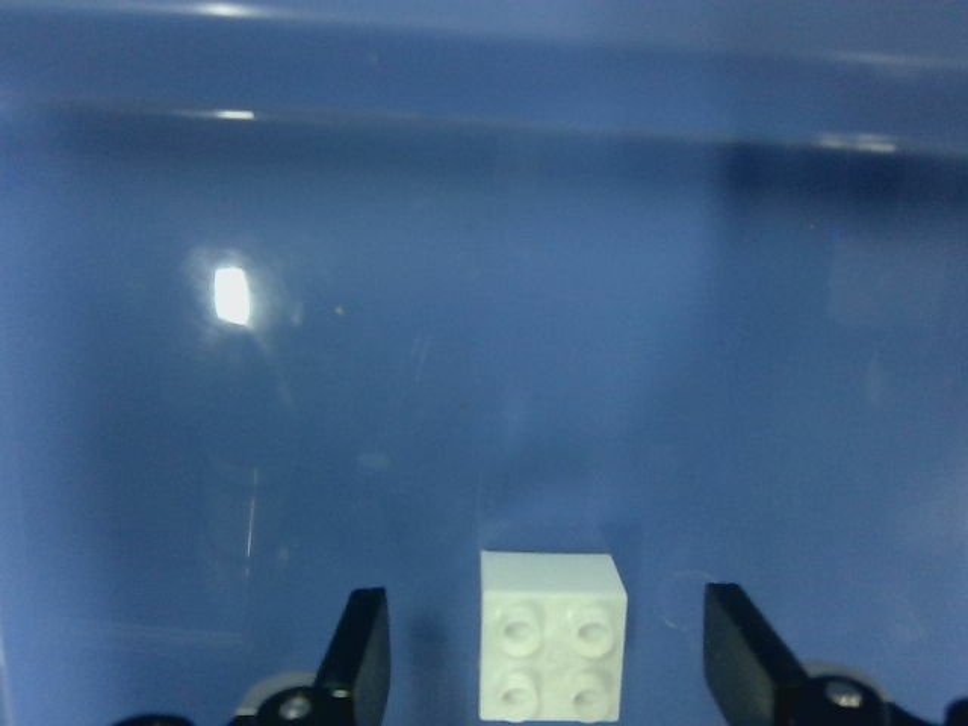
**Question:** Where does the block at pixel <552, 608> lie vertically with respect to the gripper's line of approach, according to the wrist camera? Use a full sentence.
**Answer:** The up/down move of the end effector in its own frame that lines it up with the block at pixel <552, 608> is 0.5 centimeters up.

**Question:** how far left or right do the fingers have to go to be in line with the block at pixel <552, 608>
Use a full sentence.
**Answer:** Taken left-right from the claw, the block at pixel <552, 608> is located 0.2 centimeters to the right.

